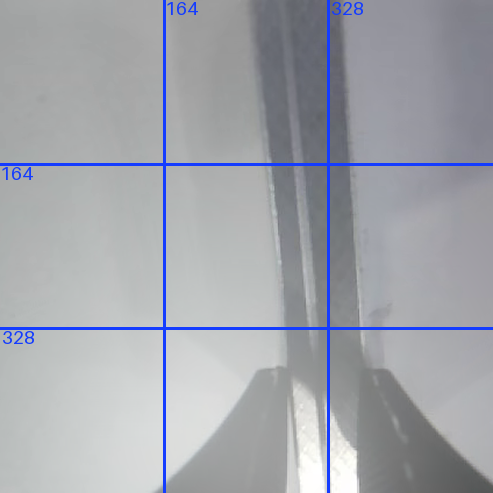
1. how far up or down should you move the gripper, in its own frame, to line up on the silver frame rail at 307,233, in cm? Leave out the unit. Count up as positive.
3.4
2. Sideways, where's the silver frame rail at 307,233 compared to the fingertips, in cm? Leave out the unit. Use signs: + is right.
-0.4
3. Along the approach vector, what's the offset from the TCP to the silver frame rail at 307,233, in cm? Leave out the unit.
1.7
